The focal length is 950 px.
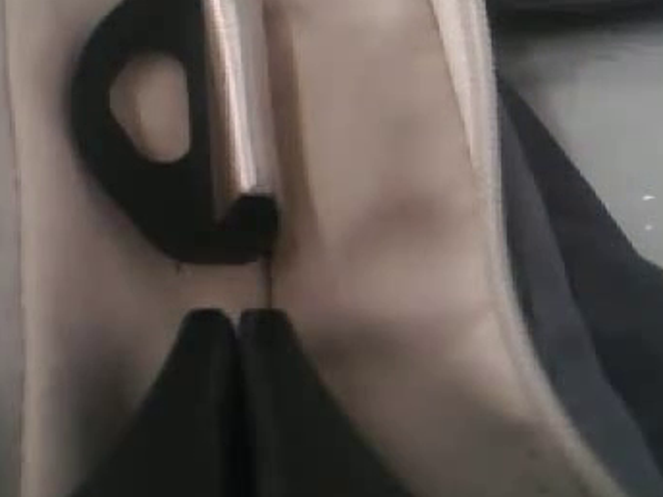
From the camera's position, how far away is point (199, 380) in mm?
98

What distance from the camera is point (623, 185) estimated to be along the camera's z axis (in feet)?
0.97

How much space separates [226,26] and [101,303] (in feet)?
0.17

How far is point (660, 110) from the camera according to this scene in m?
0.31

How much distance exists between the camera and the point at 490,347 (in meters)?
0.14

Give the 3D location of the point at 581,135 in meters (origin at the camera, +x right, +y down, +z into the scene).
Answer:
(0.078, -0.036, 0.310)

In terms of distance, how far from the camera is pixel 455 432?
5.21 inches

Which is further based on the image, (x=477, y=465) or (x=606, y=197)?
(x=606, y=197)

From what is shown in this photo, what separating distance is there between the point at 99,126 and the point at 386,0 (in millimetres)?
57

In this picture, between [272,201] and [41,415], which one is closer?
[41,415]

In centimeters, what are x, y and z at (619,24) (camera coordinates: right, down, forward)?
(9.6, -7.6, 32.7)

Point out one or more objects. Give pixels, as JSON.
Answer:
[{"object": "black D-ring clip", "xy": [159, 120]}]

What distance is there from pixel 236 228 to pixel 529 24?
0.636 feet

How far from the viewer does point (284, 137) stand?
15.9cm

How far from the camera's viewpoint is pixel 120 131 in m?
0.14

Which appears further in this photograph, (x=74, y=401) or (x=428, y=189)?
(x=428, y=189)

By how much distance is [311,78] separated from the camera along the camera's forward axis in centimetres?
16.3

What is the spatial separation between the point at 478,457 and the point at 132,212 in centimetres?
5.9
